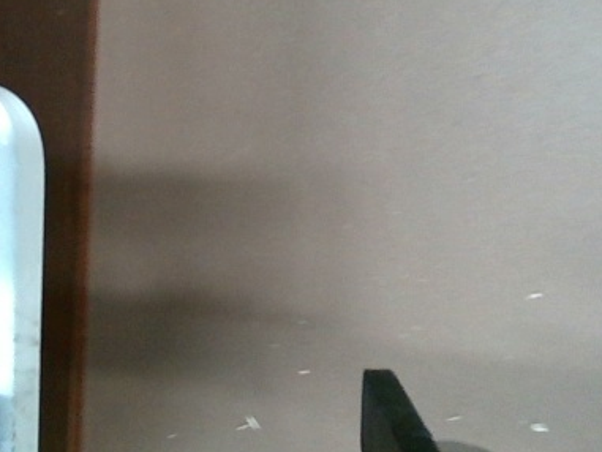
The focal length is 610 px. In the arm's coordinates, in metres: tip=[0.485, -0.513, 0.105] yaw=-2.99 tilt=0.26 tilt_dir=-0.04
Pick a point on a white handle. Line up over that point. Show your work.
White handle: at (5, 124)
Where the gripper would land: (261, 297)
Error right in the picture ≈ -0.025 m
Error up in the picture ≈ 0.075 m
Picture right, in the arm's axes = (cos(yaw), sin(yaw)) = (cos(-2.99), sin(-2.99)) = (-0.989, -0.151)
Picture up, in the arm's axes = (-sin(yaw), cos(yaw)) = (0.151, -0.989)
Move = error right · picture right + error up · picture up = -0.025 · (-0.989, -0.151) + 0.075 · (0.151, -0.989) = (0.036, -0.070) m
New position = tip + move = (0.485, -0.513) + (0.036, -0.070) = (0.521, -0.583) m
Distance to move = √(0.036² + (-0.070)²) = 0.079 m
Lined up before the move (within 0.02 m)? 0.079 ≥ 0.02, so no
